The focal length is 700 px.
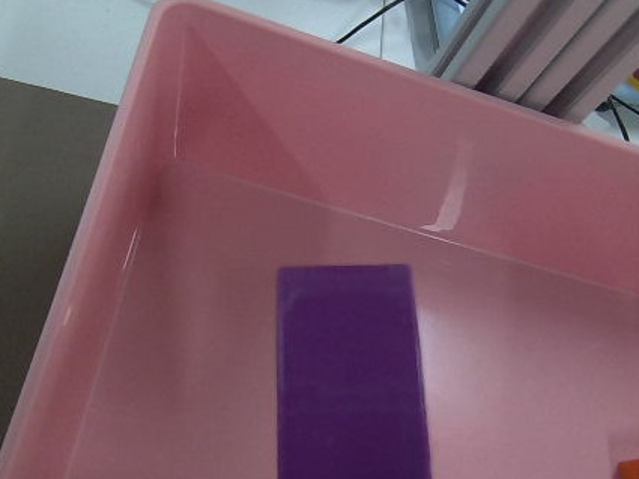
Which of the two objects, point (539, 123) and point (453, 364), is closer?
point (539, 123)

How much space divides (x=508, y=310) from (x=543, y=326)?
2.1 centimetres

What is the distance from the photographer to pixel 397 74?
27.6 centimetres

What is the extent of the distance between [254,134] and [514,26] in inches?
4.77

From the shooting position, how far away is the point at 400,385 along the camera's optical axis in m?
0.147

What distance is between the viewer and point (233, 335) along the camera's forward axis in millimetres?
317

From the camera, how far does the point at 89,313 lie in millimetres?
241

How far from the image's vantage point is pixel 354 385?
14.6 cm

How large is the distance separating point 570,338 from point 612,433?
0.052 meters

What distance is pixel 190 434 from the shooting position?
29.2 centimetres

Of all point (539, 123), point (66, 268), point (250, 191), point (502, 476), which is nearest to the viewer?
point (66, 268)

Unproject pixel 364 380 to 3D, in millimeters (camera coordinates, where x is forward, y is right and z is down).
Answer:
(147, 10, 30)

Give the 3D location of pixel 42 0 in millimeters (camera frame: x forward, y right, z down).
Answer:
(512, -199, -172)

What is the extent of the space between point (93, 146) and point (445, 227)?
181 millimetres

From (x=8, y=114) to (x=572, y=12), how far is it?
0.254 meters

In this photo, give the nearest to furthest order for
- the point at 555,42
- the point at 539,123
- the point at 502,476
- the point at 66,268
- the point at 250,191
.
the point at 66,268 < the point at 555,42 < the point at 539,123 < the point at 502,476 < the point at 250,191

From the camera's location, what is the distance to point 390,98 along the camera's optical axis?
28.8 cm

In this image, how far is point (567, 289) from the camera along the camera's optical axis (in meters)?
0.382

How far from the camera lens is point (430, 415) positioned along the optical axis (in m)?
0.328

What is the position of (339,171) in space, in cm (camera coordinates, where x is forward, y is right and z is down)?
(33.5, 0.9, -3.2)

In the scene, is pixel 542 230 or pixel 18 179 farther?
pixel 542 230

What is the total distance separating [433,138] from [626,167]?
83 millimetres
